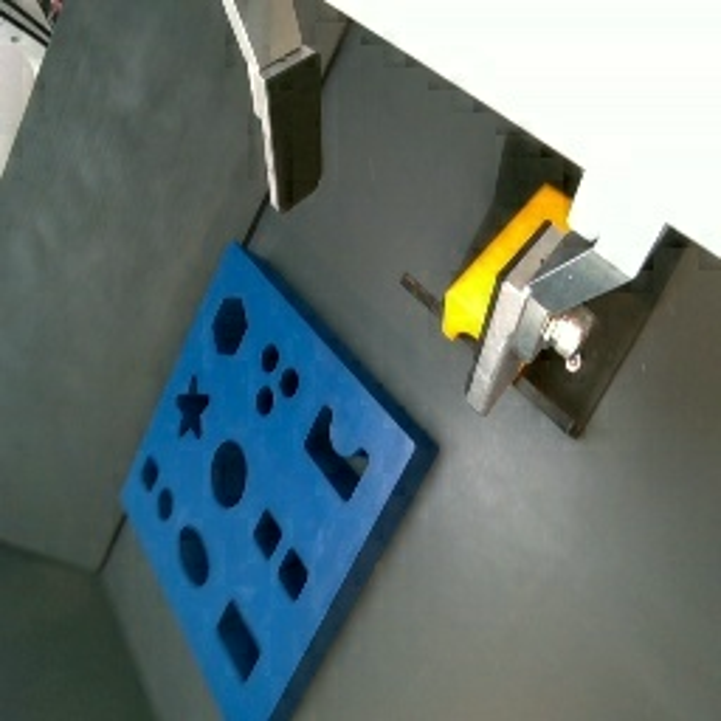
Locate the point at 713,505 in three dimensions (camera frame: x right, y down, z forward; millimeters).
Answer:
(208, 61, 251)

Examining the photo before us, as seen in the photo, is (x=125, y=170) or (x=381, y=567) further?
(x=125, y=170)

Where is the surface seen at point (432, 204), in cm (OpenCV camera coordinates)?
(6.6, -9.8, 36.2)

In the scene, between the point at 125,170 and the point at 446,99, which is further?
the point at 125,170

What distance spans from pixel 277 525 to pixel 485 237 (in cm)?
24.2

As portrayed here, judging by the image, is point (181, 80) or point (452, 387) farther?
point (181, 80)

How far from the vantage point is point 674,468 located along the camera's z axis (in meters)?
0.262

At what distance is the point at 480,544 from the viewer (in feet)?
1.029

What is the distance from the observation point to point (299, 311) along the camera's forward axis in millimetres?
365

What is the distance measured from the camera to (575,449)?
29.0cm

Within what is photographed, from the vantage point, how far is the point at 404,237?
37.1 centimetres

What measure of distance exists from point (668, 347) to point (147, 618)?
0.512 metres

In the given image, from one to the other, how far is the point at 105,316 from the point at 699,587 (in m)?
0.510

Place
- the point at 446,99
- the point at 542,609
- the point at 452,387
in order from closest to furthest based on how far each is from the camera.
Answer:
1. the point at 542,609
2. the point at 452,387
3. the point at 446,99

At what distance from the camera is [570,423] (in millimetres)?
227

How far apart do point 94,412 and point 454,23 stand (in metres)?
0.499

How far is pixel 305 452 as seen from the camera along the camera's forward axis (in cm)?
33.7

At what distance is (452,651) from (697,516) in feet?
0.551

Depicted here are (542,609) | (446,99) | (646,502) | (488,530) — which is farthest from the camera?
(446,99)

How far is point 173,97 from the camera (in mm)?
409

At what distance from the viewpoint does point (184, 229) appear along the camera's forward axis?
440 mm

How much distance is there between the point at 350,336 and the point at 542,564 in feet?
0.651

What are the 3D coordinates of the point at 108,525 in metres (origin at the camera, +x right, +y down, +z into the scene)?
(-0.283, 0.141, 0.508)
